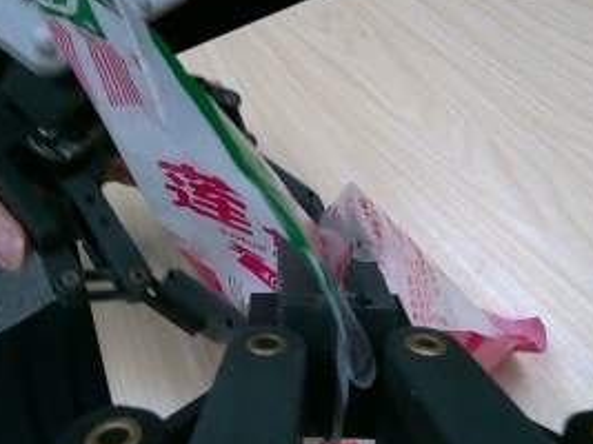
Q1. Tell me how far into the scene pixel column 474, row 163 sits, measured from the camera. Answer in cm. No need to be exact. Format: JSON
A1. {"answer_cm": 29}

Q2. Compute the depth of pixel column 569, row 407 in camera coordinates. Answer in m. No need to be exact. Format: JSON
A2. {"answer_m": 0.20}

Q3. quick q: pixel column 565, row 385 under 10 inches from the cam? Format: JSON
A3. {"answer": true}

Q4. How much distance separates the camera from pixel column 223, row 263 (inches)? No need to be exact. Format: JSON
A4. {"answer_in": 5}

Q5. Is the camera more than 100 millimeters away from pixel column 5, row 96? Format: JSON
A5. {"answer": true}

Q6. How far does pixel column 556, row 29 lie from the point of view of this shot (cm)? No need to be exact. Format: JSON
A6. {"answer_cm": 36}

